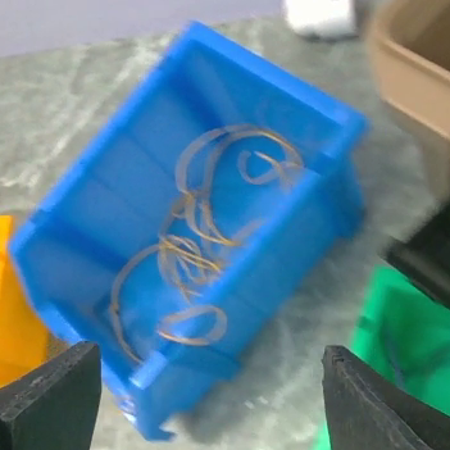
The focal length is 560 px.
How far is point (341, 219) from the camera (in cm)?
38.7
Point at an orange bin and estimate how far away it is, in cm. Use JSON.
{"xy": [3, 345], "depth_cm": 42.6}
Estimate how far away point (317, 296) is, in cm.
41.2
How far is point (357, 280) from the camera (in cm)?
40.5
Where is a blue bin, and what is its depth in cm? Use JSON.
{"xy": [214, 87], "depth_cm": 41.1}
